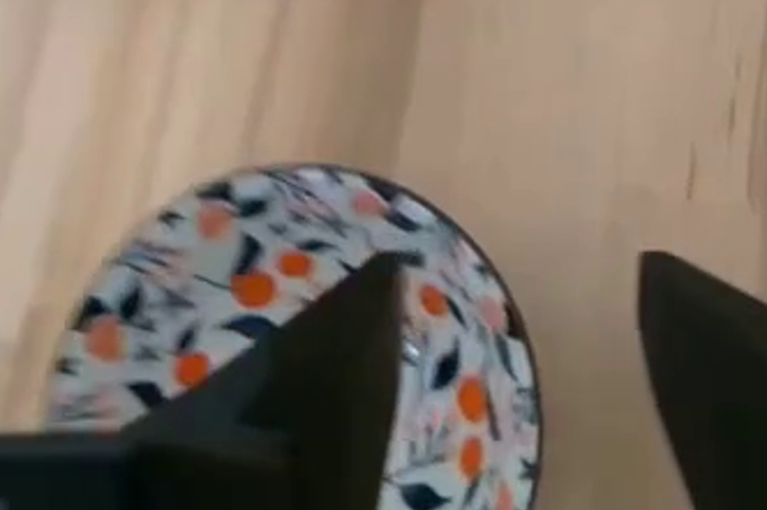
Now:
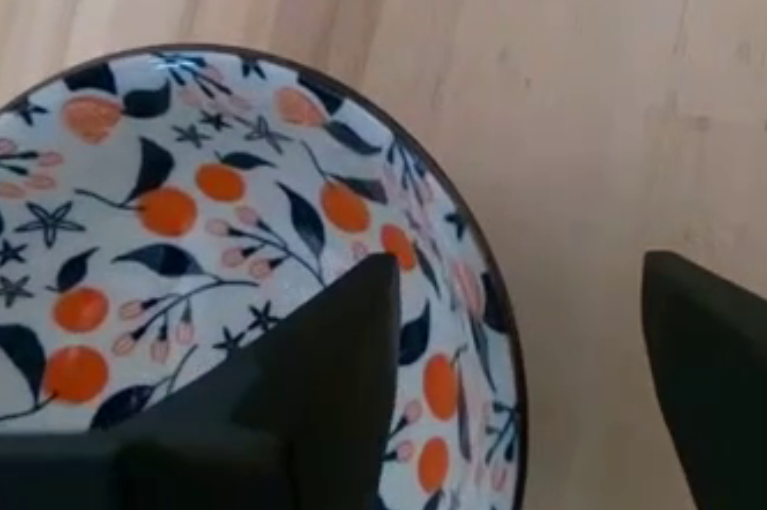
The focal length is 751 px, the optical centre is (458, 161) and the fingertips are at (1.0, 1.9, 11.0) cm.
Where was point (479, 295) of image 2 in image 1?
[500, 319]
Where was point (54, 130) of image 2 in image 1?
[187, 231]
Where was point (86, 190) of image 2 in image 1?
[200, 275]
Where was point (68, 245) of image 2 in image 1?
[183, 319]
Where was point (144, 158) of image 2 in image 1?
[243, 249]
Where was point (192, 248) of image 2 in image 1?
[271, 315]
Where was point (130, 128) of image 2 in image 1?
[237, 227]
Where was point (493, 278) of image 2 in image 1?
[510, 305]
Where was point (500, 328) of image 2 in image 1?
[517, 337]
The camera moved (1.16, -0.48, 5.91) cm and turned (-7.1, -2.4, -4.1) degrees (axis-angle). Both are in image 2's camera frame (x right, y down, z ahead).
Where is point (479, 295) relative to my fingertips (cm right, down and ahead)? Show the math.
Match in image 1: (500, 319)
Lens distortion: small
Without the rotation = (500, 319) rotated by (7.1, 2.4, 4.1) degrees = (523, 228)
Parallax in y = 228 − 295 = -67 px
Pixels from centre = 228 − 161 = 67 px
Depth = (focal length × move down − pixels from centre × move ahead) ÷ parallax = (751 × (-0.48) − 67 × 5.91) ÷ (-67) = (-360.48 − 395.97) ÷ (-67) = -756.45 ÷ (-67) = 11.3 cm
Right of the camera = (x − centre x) × depth ÷ focal length = (479 − 458) × 11.3 ÷ 751 = 0.3 cm
Down from the camera = (y − centre y) × depth ÷ focal length = (295 − 161) × 11.3 ÷ 751 = 2.0 cm
Offset = (right, down, depth) − fingertips = (0.3, 2.0, 11.3) − (1.0, 1.9, 11.0) = (-0.7, 0.1, 0.3) cm
If I closed now, would that point be between the fingertips? yes
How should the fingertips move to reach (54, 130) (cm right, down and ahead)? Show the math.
Match in image 1: (187, 231)
Lens distortion: small
Without the rotation = (187, 231) rotated by (7.1, 2.4, 4.1) degrees = (222, 119)
Parallax in x = 222 − 54 = 168 px
Pixels from centre = 222 − 458 = -236 px
Depth = (focal length × move right − pixels from centre × move ahead) ÷ parallax = (751 × 1.16 − (-236) × 5.91) ÷ 168 = (871.16 − (-1394.76)) ÷ 168 = 2265.92 ÷ 168 = 13.5 cm
Right of the camera = (x − centre x) × depth ÷ focal length = (54 − 458) × 13.5 ÷ 751 = -7.3 cm
Down from the camera = (y − centre y) × depth ÷ focal length = (130 − 161) × 13.5 ÷ 751 = -0.6 cm
Offset = (right, down, depth) − fingertips = (-7.3, -0.6, 13.5) − (1.0, 1.9, 11.0) = (-8.3, -2.5, 2.5) cm
If I closed now, would that point be between the fingertips? no
